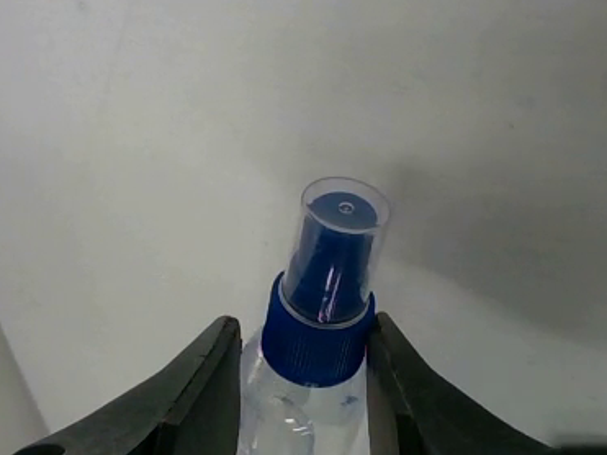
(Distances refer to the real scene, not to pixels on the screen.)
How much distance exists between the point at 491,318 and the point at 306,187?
0.189 feet

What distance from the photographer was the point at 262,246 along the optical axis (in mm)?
199

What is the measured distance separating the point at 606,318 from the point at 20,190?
281 millimetres

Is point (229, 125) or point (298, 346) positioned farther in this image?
point (229, 125)

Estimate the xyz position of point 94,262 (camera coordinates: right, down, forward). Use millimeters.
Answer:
(-94, 16, 295)

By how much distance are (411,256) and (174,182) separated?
95 millimetres

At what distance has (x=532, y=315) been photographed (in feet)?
0.456

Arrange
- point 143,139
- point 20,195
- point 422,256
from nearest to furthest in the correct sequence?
point 422,256 < point 143,139 < point 20,195

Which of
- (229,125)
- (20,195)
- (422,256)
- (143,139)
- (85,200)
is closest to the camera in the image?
(422,256)

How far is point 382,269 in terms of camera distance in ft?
0.547

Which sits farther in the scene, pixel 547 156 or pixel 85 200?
pixel 85 200

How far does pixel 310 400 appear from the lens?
142mm

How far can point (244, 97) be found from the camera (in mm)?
175

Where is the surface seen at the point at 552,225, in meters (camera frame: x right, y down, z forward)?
(0.050, 0.000, 0.127)

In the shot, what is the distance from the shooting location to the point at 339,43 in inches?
5.70

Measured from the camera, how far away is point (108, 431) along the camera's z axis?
0.082 metres

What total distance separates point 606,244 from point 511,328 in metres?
0.033

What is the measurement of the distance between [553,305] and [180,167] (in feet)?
0.413

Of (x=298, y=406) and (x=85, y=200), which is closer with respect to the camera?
(x=298, y=406)

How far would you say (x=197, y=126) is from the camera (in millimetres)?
196

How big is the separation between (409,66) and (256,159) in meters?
0.062

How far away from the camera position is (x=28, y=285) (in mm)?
379

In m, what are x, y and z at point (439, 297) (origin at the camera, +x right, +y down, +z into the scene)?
(0.033, 0.017, 0.157)
